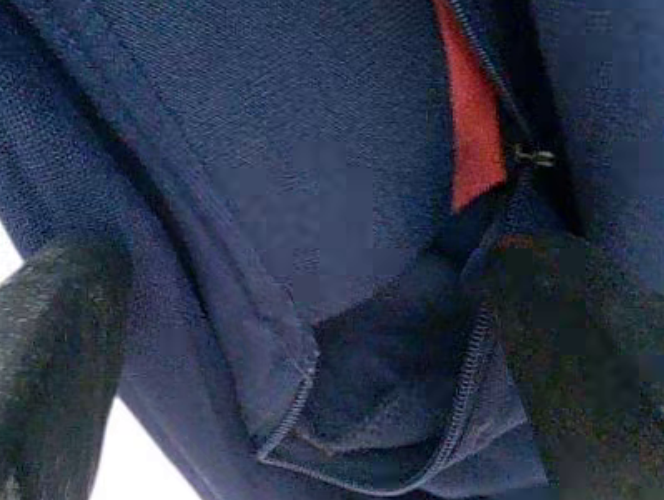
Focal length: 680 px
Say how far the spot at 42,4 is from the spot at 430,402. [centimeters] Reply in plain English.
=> A string stretched from the spot at 42,4 to the spot at 430,402 would measure 9 cm.
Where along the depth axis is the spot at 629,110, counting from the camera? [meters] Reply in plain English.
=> In camera coordinates, the spot at 629,110 has a depth of 0.09 m.
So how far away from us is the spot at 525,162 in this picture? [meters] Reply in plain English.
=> Relative to the camera, the spot at 525,162 sits at a depth of 0.11 m.
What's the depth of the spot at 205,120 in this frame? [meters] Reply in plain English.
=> The z-distance from the camera to the spot at 205,120 is 0.10 m.
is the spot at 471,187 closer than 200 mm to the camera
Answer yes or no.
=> Yes.
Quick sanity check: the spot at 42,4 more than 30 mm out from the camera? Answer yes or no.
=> Yes.
